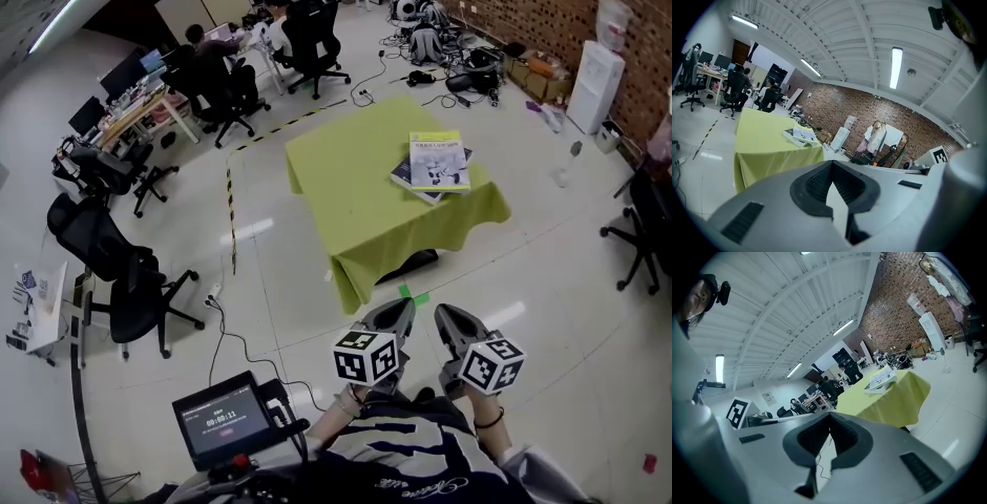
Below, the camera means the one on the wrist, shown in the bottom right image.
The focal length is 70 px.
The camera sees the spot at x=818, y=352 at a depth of 453 cm.
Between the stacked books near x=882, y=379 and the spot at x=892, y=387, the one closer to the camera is the spot at x=892, y=387.
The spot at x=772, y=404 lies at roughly 273 cm from the camera.
